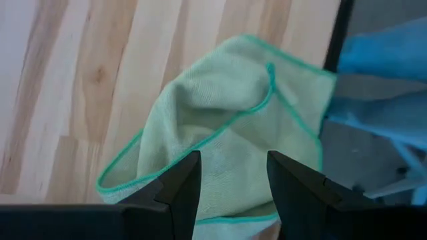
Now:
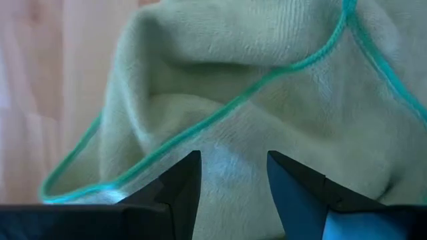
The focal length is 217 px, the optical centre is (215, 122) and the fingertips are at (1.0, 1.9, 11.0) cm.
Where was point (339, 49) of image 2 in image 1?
[270, 102]
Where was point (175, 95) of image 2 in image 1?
[189, 125]
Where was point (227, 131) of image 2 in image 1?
[219, 144]
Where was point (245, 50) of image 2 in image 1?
[225, 102]
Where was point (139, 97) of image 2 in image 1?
[173, 125]
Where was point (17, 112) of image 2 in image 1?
[72, 138]
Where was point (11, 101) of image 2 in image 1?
[69, 132]
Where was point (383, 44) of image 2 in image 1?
[290, 101]
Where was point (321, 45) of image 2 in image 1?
[262, 101]
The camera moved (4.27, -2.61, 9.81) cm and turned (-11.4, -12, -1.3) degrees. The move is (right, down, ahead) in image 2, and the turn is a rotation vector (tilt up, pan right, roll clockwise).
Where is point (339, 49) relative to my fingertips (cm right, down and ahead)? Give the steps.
In image 1: (270, 102)
Lens distortion: small, but the shift is too small to rely on once the turn is undone
Depth by eye ≈ 12.5 cm
Right of the camera ≈ 7.3 cm
Down from the camera ≈ -4.3 cm
Offset = (right, down, depth) − fingertips = (7.3, -4.3, 12.5) − (1.0, 1.9, 11.0) = (6.3, -6.2, 1.5) cm
Would the fingertips close on that exact spot? no
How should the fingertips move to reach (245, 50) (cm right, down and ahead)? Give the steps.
In image 1: (225, 102)
Lens distortion: small
Corrected for the turn = (225, 102) rotated by (11.4, 12, 1.3) degrees = (274, 56)
Disparity in x = 274 − 245 = 29 px
Pixels from centre = 274 − 215 = 59 px
Depth = (focal length × move right − pixels from centre × move ahead) / disparity = (217 × 4.27 − 59 × 9.81) / 29 = (926.59 − 578.79) / 29 = 347.8 / 29 = 12.0 cm
Right of the camera = (x − centre x) × depth / focal length = (245 − 215) × 12.0 / 217 = 1.7 cm
Down from the camera = (y − centre y) × depth / focal length = (50 − 122) × 12.0 / 217 = -4.0 cm
Offset = (right, down, depth) − fingertips = (1.7, -4.0, 12.0) − (1.0, 1.9, 11.0) = (0.7, -5.9, 1.0) cm
Would the fingertips close on that exact spot? no
